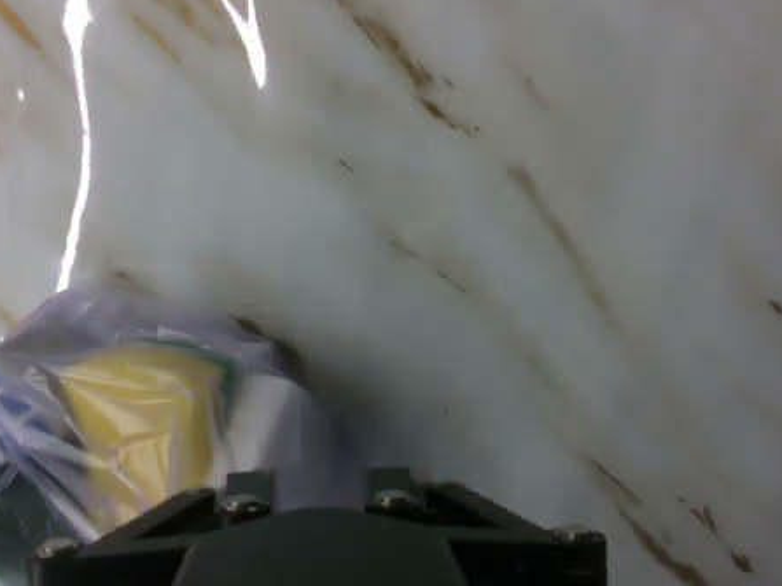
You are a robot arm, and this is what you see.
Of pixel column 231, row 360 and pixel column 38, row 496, pixel column 231, row 360 is lower.
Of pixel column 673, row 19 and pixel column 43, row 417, pixel column 43, row 417 is higher.
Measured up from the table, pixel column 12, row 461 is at 71 mm.
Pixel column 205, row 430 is 71 mm above the table.
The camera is 333 mm above the table.
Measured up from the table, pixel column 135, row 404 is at 70 mm.
